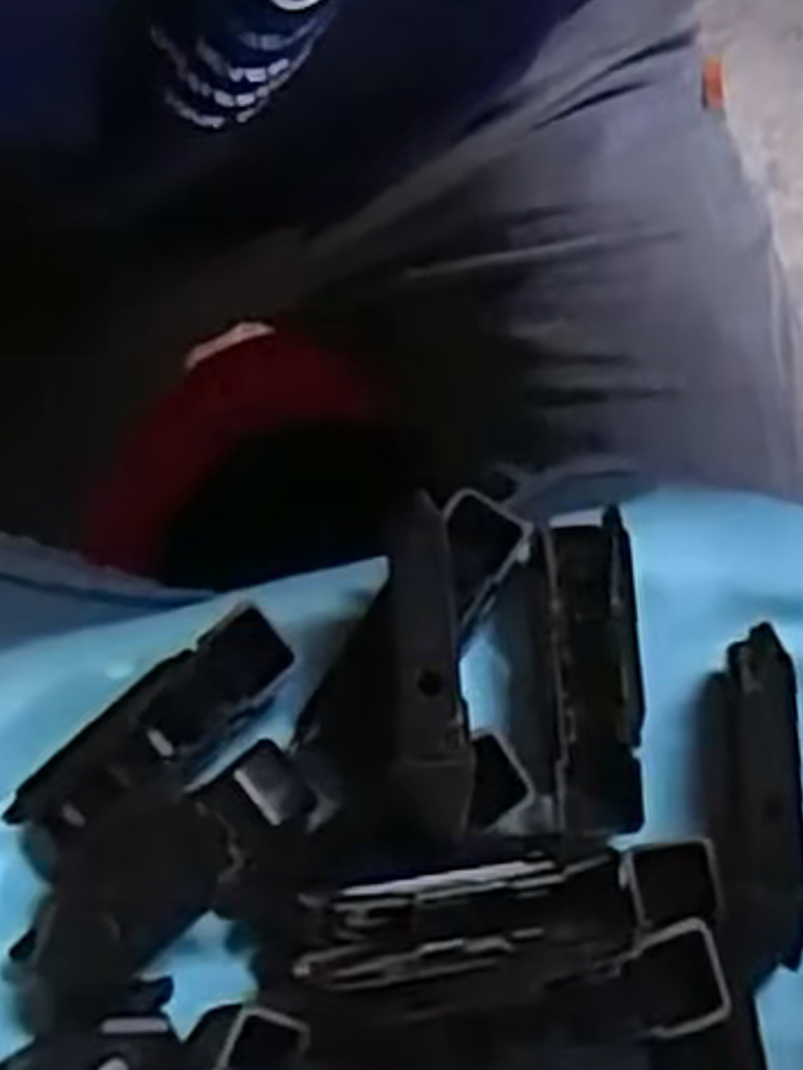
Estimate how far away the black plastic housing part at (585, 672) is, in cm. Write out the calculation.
Endpoints: (587, 521), (604, 838)
Physical size: about 6.8 cm
Apparent size = sqrt((604 - 587)^2 + (838 - 521)^2) = 317 px
Focal length: about 1580 px
Distance = focal length * physical size / apparent size = 1580 * 6.8 / 317 = 33.9 cm
